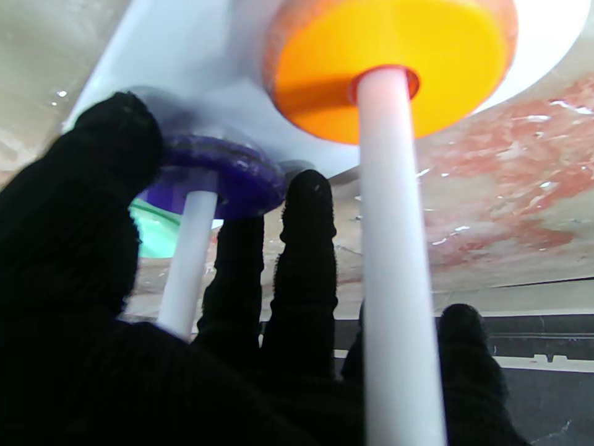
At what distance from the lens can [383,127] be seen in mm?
69

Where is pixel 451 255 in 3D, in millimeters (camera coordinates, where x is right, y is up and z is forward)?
(140, -29, 313)

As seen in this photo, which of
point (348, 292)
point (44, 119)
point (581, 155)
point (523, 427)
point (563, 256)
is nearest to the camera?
point (44, 119)

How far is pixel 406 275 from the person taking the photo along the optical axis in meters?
0.06

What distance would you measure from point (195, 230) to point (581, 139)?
161mm

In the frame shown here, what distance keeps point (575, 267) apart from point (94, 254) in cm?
45.7

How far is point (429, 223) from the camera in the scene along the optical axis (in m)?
0.24

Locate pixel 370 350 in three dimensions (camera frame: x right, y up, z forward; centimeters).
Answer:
(1.3, -2.3, 6.2)

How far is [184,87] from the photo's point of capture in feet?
0.34

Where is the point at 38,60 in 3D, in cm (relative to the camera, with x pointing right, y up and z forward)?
(-7.8, 4.9, 9.7)

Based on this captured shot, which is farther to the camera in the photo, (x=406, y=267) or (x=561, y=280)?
(x=561, y=280)

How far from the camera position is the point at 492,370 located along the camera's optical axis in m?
0.12

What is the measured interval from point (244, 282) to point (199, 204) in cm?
4.3

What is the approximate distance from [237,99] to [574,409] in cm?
46.2

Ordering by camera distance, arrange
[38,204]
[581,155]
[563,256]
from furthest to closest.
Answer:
[563,256], [581,155], [38,204]

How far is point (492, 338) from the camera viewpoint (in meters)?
0.45

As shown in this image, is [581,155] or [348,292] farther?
[348,292]

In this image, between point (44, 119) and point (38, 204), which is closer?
point (38, 204)

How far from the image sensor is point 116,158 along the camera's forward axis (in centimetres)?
7.3

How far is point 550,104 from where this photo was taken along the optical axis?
12.4 cm

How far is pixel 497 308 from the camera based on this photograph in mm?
463

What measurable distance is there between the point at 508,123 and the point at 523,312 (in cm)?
39.9

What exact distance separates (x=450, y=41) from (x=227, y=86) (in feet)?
0.21
